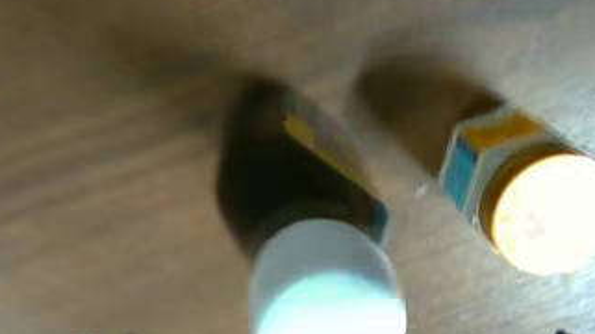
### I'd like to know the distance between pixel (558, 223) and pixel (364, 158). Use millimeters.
72 mm

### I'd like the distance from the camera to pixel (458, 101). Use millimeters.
217 mm

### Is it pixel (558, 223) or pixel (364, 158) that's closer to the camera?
Pixel (558, 223)

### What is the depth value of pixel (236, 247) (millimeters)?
231 mm

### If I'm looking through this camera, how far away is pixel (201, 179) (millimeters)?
220 mm

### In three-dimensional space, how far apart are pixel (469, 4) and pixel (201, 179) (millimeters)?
113 mm

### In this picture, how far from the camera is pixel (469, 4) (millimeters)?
205 mm

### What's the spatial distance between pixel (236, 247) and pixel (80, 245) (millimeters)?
58 mm

